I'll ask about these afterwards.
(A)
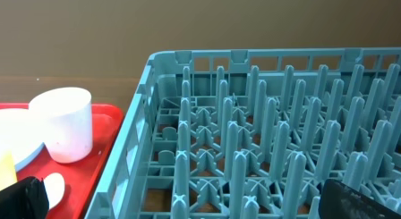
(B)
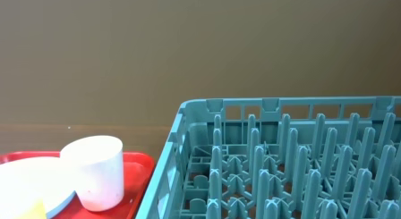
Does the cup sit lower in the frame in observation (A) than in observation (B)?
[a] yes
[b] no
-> [b] no
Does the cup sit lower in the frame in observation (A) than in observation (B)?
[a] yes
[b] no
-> [b] no
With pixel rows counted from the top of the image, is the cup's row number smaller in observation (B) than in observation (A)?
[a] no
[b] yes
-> [a] no
